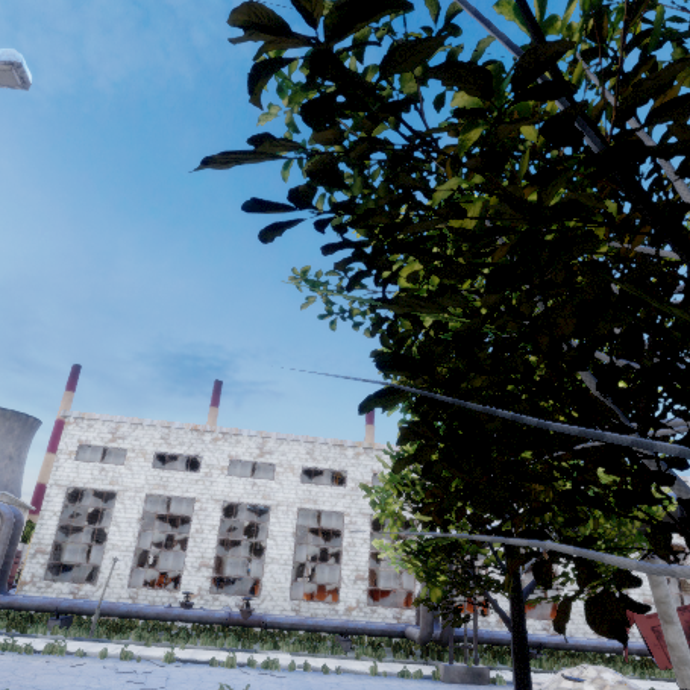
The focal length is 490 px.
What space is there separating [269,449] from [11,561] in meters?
14.4

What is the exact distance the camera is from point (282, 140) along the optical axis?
1401 millimetres

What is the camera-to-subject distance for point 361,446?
100 feet

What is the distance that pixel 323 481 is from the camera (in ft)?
141

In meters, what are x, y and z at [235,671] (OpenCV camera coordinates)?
(-3.85, 11.45, 15.97)

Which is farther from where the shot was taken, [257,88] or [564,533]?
[564,533]

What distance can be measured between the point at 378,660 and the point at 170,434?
17.3 m

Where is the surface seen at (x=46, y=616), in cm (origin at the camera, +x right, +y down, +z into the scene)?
(-1487, 1351, 2241)

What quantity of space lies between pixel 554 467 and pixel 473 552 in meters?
5.48

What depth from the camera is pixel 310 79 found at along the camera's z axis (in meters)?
1.17

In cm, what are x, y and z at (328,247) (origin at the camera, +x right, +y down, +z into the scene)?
(-8, -43, 223)

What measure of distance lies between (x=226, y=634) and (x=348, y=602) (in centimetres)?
754

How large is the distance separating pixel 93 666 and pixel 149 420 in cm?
1599

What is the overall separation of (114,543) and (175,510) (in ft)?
58.0

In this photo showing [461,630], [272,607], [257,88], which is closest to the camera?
[257,88]

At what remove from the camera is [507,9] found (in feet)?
8.17

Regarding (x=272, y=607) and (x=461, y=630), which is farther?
(x=272, y=607)

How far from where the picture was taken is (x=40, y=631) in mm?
18728

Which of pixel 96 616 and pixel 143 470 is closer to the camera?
pixel 96 616

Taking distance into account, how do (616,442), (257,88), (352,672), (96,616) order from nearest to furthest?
(257,88)
(616,442)
(352,672)
(96,616)

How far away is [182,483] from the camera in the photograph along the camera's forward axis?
92.2 ft

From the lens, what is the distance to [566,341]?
2.62 metres

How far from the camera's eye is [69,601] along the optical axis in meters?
21.0
